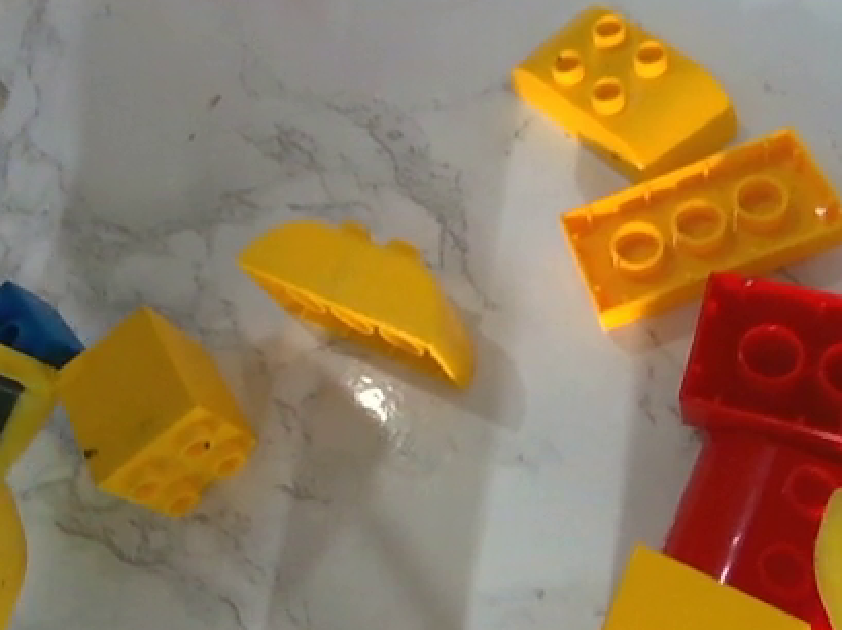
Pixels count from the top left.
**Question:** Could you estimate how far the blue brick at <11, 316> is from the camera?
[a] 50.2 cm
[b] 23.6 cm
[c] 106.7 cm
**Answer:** [b]

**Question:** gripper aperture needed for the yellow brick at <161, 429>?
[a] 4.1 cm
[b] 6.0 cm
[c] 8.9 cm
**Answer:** [a]

